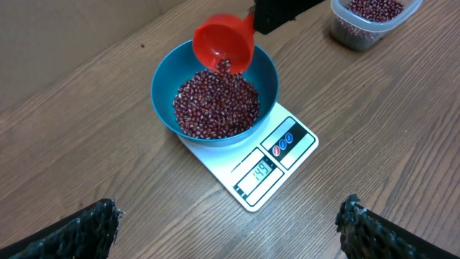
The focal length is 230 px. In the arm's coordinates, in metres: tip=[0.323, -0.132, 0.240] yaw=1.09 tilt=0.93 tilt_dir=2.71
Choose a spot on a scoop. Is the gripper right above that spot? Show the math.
Scoop: at (224, 35)
Where the gripper would land: (241, 238)
Gap right in the picture ≈ -0.011 m
Gap up in the picture ≈ 0.175 m
Picture right, in the arm's axes = (cos(yaw), sin(yaw)) = (cos(1.09), sin(1.09)) = (0.462, 0.887)
Picture up, in the arm's axes = (-sin(yaw), cos(yaw)) = (-0.887, 0.462)
Move = gap right × picture right + gap up × picture up = -0.011 × (0.462, 0.887) + 0.175 × (-0.887, 0.462) = (-0.160, 0.071) m
New position = tip + move = (0.323, -0.132) + (-0.160, 0.071) = (0.163, -0.061) m
Distance to move = √((-0.160)² + 0.071²) = 0.175 m
Lined up (within 0.02 m)? 0.175 ≥ 0.02, so no
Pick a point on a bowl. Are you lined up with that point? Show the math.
Bowl: at (180, 65)
Where the gripper would land: (241, 238)
Gap right in the picture ≈ -0.087 m
Gap up in the picture ≈ 0.230 m
Picture right, in the arm's axes = (cos(yaw), sin(yaw)) = (cos(1.09), sin(1.09)) = (0.462, 0.887)
Picture up, in the arm's axes = (-sin(yaw), cos(yaw)) = (-0.887, 0.462)
Move = gap right × picture right + gap up × picture up = -0.087 × (0.462, 0.887) + 0.230 × (-0.887, 0.462) = (-0.244, 0.029) m
New position = tip + move = (0.323, -0.132) + (-0.244, 0.029) = (0.079, -0.103) m
Distance to move = √((-0.244)² + 0.029²) = 0.246 m
Lined up (within 0.02 m)? 0.246 ≥ 0.02, so no
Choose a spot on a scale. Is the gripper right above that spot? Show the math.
Scale: at (253, 165)
Where the gripper would land: (241, 238)
Gap right in the picture ≈ 0.018 m
Gap up in the picture ≈ 0.095 m
Picture right, in the arm's axes = (cos(yaw), sin(yaw)) = (cos(1.09), sin(1.09)) = (0.462, 0.887)
Picture up, in the arm's axes = (-sin(yaw), cos(yaw)) = (-0.887, 0.462)
Move = gap right × picture right + gap up × picture up = 0.018 × (0.462, 0.887) + 0.095 × (-0.887, 0.462) = (-0.076, 0.060) m
New position = tip + move = (0.323, -0.132) + (-0.076, 0.060) = (0.247, -0.072) m
Distance to move = √((-0.076)² + 0.060²) = 0.097 m
Lined up (within 0.02 m)? 0.097 ≥ 0.02, so no
